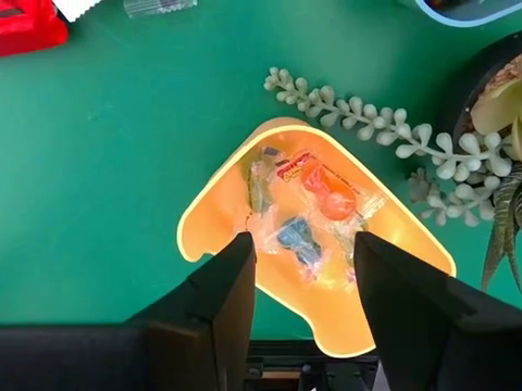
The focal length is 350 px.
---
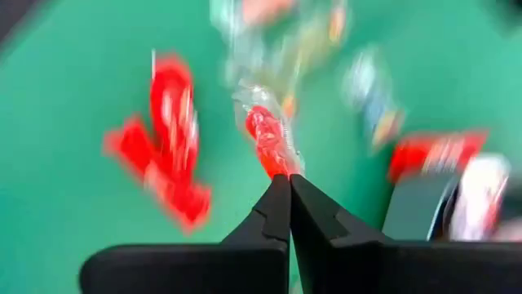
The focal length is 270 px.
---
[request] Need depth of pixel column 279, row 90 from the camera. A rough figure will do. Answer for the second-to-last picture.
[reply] 21 centimeters
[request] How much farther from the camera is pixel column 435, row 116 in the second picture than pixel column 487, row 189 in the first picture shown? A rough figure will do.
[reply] 8 centimeters
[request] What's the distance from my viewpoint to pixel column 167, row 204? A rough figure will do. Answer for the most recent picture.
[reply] 20 centimeters
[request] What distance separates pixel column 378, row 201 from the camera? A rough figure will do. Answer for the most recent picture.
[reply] 25 centimeters
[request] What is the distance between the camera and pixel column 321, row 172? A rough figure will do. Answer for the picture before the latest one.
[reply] 22 centimeters
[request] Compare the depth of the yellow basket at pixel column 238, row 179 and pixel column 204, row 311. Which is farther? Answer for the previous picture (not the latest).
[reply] the yellow basket at pixel column 238, row 179
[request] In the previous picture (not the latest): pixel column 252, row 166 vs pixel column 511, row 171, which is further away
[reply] pixel column 252, row 166
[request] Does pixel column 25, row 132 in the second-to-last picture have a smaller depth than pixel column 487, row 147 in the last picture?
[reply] yes
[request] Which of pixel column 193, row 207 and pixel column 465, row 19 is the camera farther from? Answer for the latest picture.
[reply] pixel column 465, row 19
